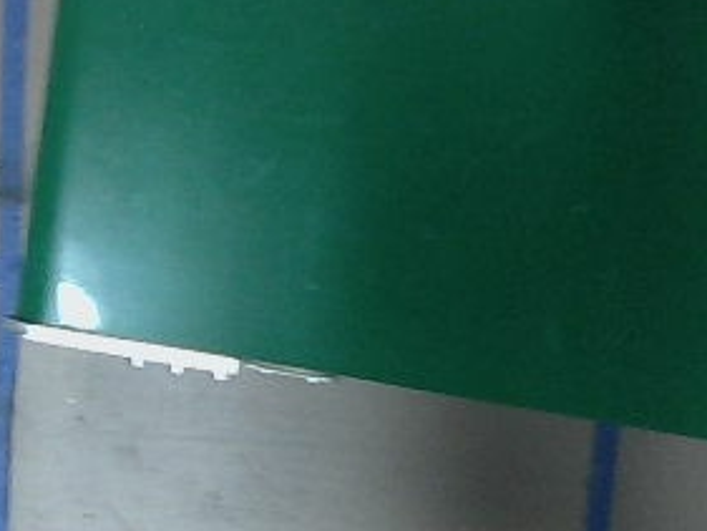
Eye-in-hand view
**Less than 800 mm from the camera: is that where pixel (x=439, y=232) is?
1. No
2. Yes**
2

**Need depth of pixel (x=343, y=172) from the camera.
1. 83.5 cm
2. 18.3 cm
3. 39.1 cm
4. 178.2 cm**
3

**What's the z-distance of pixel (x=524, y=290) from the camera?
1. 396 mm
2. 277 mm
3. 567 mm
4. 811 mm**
1

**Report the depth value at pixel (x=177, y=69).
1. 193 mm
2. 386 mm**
2

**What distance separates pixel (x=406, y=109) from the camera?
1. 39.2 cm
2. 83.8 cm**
1

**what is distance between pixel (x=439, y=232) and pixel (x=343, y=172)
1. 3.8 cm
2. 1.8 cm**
1

